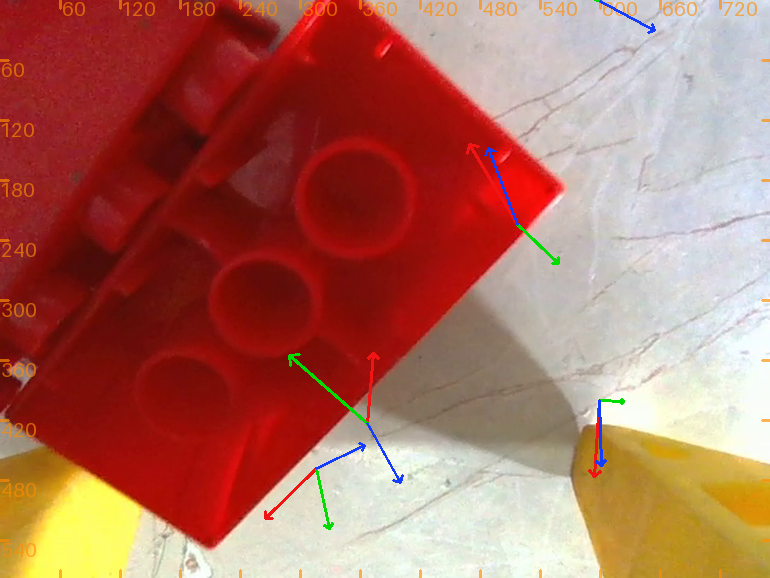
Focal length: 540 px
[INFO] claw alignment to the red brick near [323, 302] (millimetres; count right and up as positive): (-5, 40)
